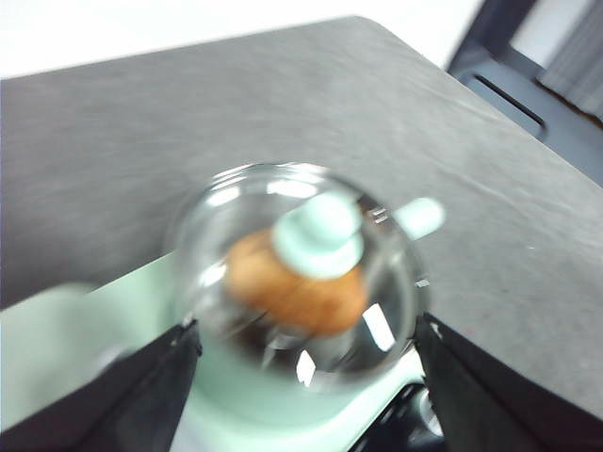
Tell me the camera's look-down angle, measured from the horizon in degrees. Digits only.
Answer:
48
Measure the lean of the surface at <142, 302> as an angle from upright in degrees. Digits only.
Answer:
89
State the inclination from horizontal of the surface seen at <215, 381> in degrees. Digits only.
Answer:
87
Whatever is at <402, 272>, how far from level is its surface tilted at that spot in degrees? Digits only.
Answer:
64
